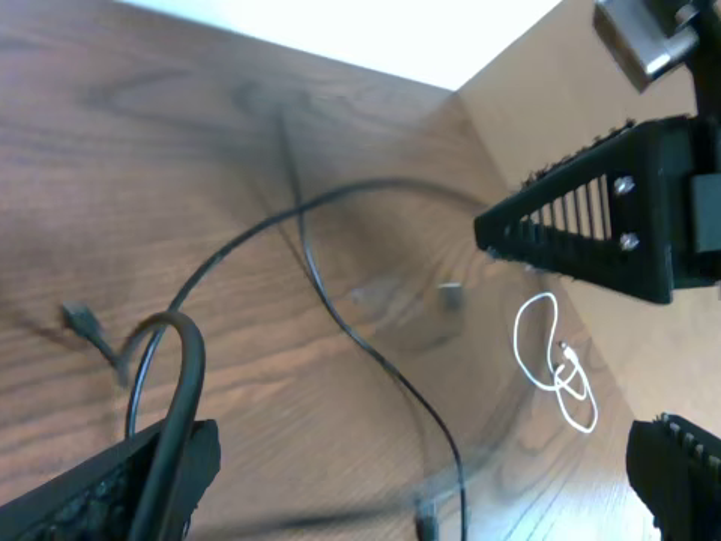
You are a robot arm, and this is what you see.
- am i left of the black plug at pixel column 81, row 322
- No.
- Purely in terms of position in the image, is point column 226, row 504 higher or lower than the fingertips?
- Lower.
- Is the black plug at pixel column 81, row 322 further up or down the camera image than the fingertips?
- Up.
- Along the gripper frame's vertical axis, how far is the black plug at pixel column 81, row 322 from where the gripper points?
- Down 0.076 m.
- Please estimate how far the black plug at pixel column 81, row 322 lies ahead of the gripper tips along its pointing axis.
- Roughly 0.165 m.
